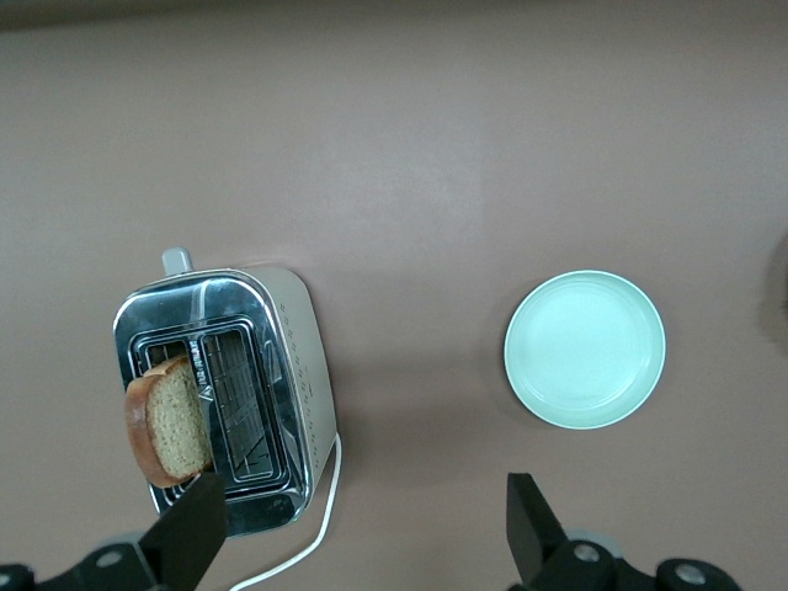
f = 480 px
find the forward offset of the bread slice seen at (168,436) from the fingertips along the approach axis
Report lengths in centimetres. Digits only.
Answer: 23.7
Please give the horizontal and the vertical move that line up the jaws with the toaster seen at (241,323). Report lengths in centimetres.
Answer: left 12.9; up 2.0
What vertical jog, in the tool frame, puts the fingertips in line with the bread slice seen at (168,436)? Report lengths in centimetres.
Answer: down 7.5
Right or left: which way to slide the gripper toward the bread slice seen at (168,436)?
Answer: left
